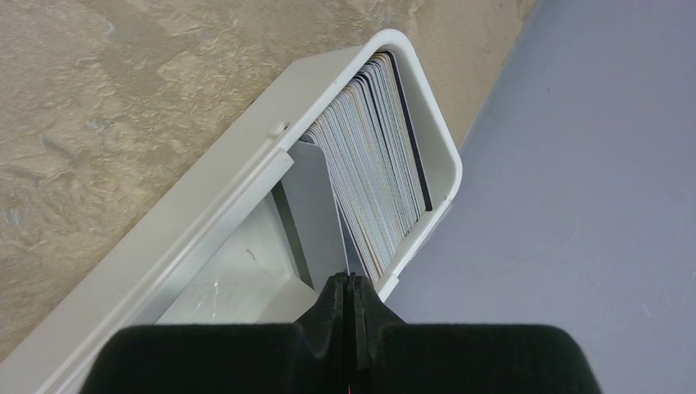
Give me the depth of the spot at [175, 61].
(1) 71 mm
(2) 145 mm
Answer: 2
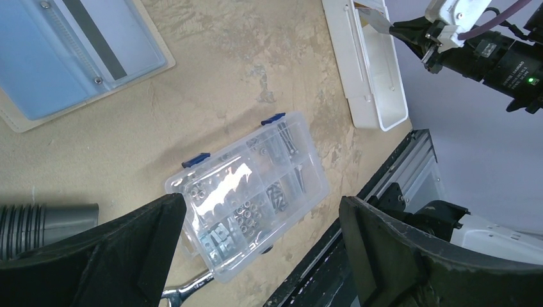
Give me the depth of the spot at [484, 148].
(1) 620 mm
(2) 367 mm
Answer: 1
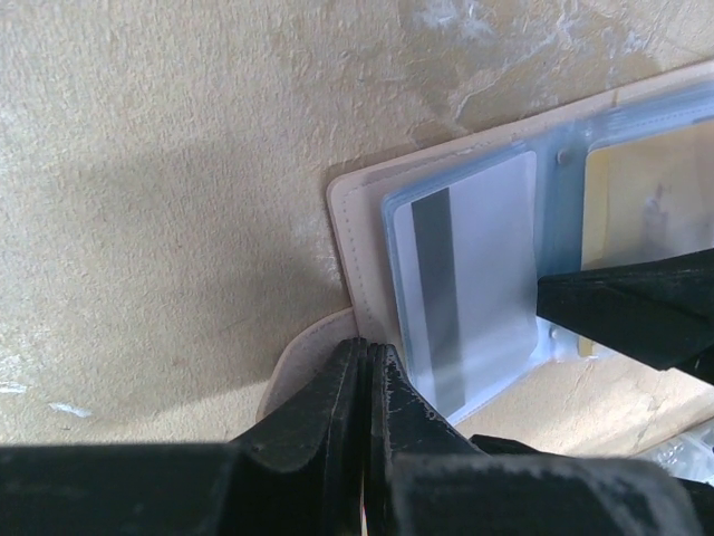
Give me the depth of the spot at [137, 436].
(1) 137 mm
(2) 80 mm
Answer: 1
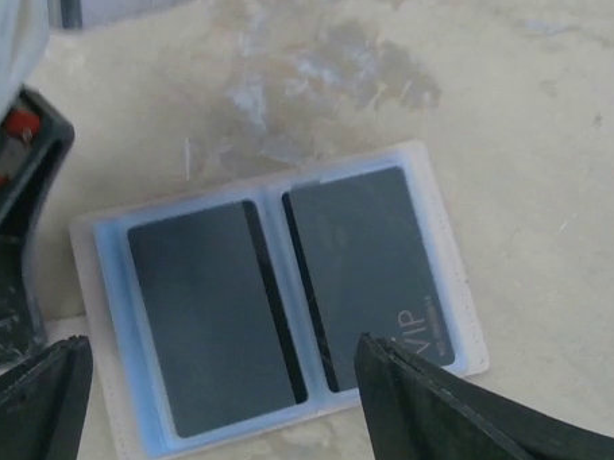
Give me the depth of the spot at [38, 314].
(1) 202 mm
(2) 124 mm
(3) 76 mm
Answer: 1
